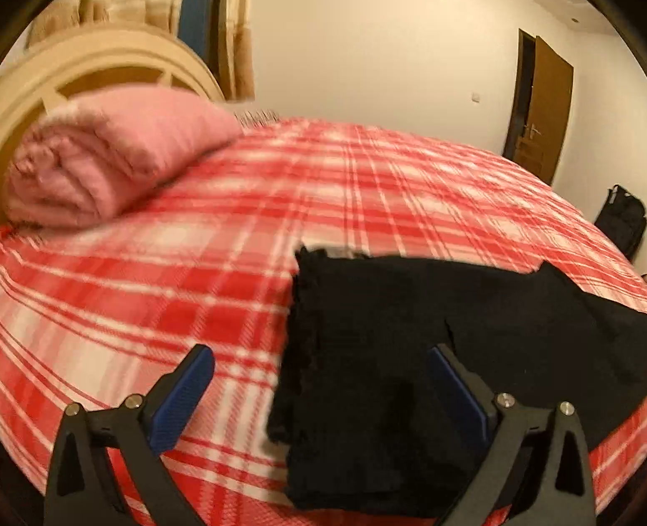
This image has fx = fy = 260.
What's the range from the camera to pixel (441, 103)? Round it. 174 centimetres
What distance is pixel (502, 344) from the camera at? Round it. 14 centimetres
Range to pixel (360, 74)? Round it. 166 centimetres
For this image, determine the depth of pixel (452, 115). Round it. 179 centimetres
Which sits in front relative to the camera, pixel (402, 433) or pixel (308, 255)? pixel (402, 433)
